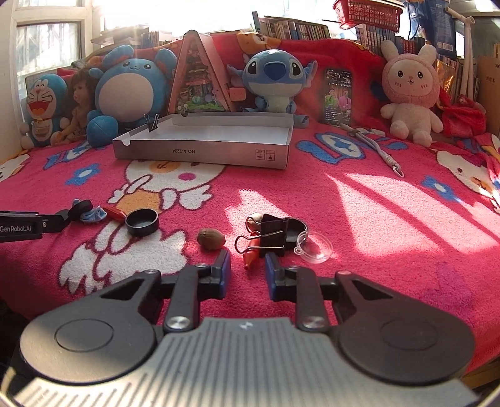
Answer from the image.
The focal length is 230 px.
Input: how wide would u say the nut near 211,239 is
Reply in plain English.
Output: To grasp the nut near 211,239, the gripper must open about 2.3cm.
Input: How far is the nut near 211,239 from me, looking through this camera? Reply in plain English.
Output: Looking through the camera, the nut near 211,239 is about 18.3cm away.
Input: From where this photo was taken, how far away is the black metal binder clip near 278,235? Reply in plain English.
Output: The estimated depth of the black metal binder clip near 278,235 from the camera is 17.3cm.
